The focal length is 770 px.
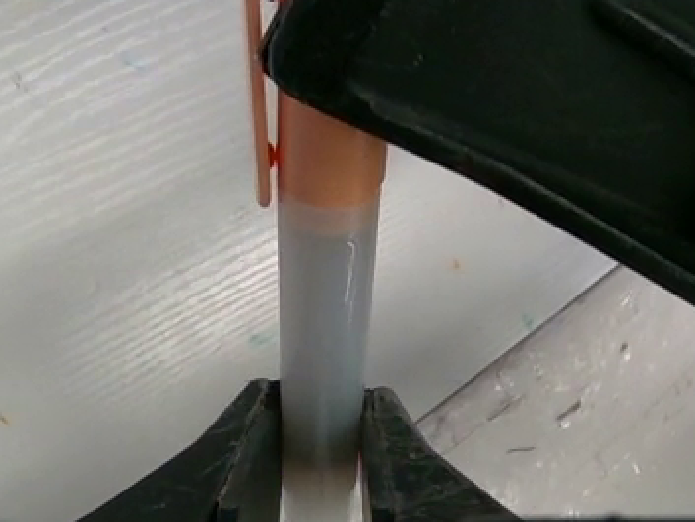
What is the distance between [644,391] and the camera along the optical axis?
42.7 cm

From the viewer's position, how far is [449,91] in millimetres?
91

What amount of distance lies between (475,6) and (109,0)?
191 mm

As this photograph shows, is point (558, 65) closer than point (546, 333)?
Yes

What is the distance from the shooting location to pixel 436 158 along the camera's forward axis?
95mm

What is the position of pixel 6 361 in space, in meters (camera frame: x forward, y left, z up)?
(0.242, 0.108, -0.032)

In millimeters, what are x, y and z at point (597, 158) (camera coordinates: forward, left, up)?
(98, -32, 13)

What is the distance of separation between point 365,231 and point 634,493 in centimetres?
39.1

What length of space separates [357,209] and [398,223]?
21.5cm

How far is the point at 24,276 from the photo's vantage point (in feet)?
0.79

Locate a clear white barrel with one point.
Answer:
[319,322]

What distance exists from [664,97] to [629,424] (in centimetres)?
36.8

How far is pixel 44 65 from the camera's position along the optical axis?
9.39 inches

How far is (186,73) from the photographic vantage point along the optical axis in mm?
264

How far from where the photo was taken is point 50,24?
0.782ft

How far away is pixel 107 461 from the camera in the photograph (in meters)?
0.26

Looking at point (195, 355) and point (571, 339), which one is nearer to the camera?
point (195, 355)
